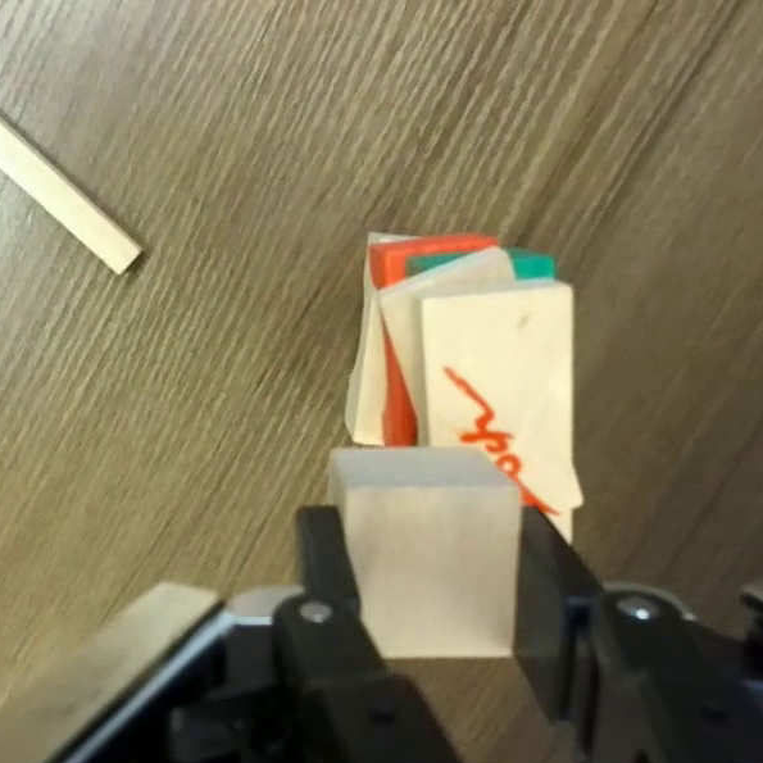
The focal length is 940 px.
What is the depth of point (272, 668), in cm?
12.8
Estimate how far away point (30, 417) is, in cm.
31.3
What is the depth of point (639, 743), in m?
0.101
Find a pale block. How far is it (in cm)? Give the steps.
Pixel: (428, 502)
Opposite edges: (425, 448), (425, 657)
Apparent size = 657 − 448 = 209 px
Actual size ≈ 3.9 cm
Depth = focal length × actual size ÷ apparent size = 940 × 3.9 ÷ 209 = 17.5 cm
